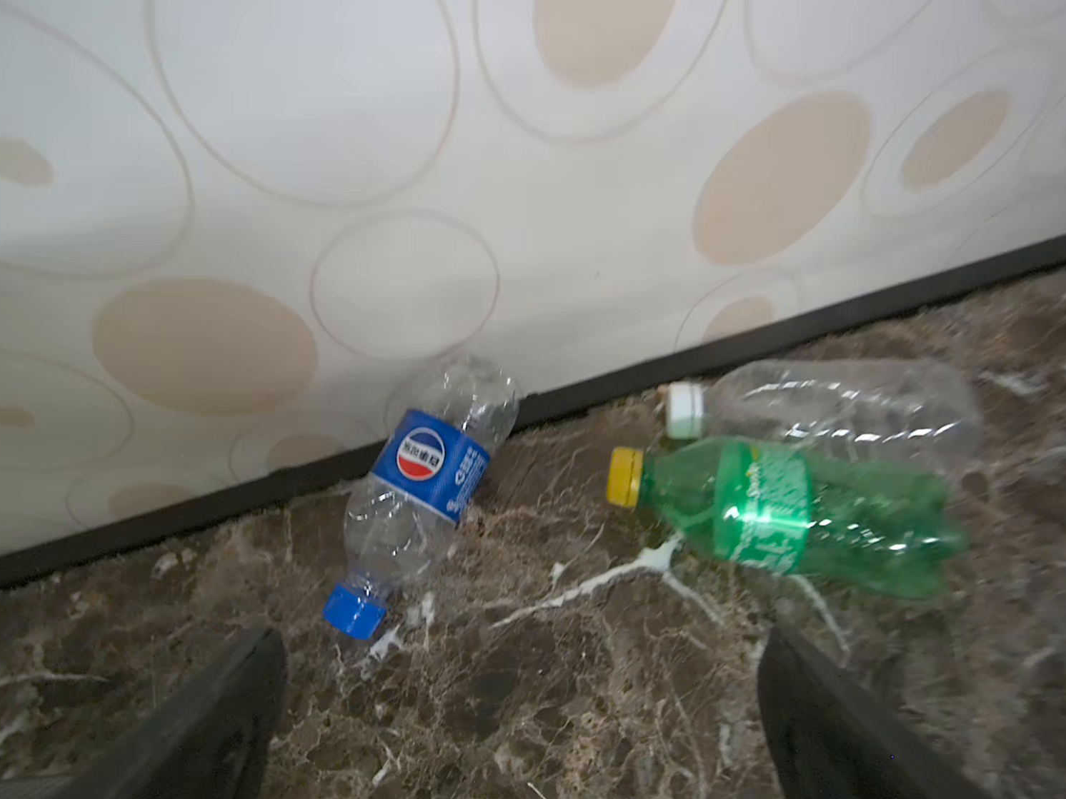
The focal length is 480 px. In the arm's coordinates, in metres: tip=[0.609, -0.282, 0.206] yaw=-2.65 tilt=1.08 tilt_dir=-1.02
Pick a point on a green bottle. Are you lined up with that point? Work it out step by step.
Green bottle: pixel (776, 509)
Where the gripper would land if lowered vertically: (557, 710)
Offset right in the image ≈ 0.109 m
Offset up in the image ≈ 0.071 m
Image right, in the arm's axes = (cos(yaw), sin(yaw)) = (cos(-2.65), sin(-2.65)) = (-0.882, -0.472)
Image up, in the arm's axes = (-sin(yaw), cos(yaw)) = (0.472, -0.882)
Move = offset right × image right + offset up × image up = 0.109 × (-0.882, -0.472) + 0.071 × (0.472, -0.882) = (-0.063, -0.114) m
Goal = tip + move = (0.609, -0.282) + (-0.063, -0.114) = (0.546, -0.396) m
Distance to move = √((-0.063)² + (-0.114)²) = 0.130 m
Lined up (within 0.02 m)? 0.130 ≥ 0.02, so no
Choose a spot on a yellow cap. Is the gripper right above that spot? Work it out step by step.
Yellow cap: pixel (624, 473)
Where the gripper would land if lowered vertically: (557, 710)
Offset right in the image ≈ 0.043 m
Offset up in the image ≈ 0.098 m
Image right, in the arm's axes = (cos(yaw), sin(yaw)) = (cos(-2.65), sin(-2.65)) = (-0.882, -0.472)
Image up, in the arm's axes = (-sin(yaw), cos(yaw)) = (0.472, -0.882)
Move = offset right × image right + offset up × image up = 0.043 × (-0.882, -0.472) + 0.098 × (0.472, -0.882) = (0.008, -0.107) m
Goal = tip + move = (0.609, -0.282) + (0.008, -0.107) = (0.617, -0.389) m
Distance to move = √(0.008² + (-0.107)²) = 0.107 m
Lined up (within 0.02 m)? 0.107 ≥ 0.02, so no
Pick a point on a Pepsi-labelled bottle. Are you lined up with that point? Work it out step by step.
Pepsi-labelled bottle: pixel (405, 509)
Where the gripper would land if lowered vertically: (557, 710)
Offset right in the image ≈ -0.074 m
Offset up in the image ≈ 0.083 m
Image right, in the arm's axes = (cos(yaw), sin(yaw)) = (cos(-2.65), sin(-2.65)) = (-0.882, -0.472)
Image up, in the arm's axes = (-sin(yaw), cos(yaw)) = (0.472, -0.882)
Move = offset right × image right + offset up × image up = -0.074 × (-0.882, -0.472) + 0.083 × (0.472, -0.882) = (0.104, -0.038) m
Goal = tip + move = (0.609, -0.282) + (0.104, -0.038) = (0.713, -0.320) m
Distance to move = √(0.104² + (-0.038)²) = 0.111 m
Lined up (within 0.02 m)? 0.111 ≥ 0.02, so no
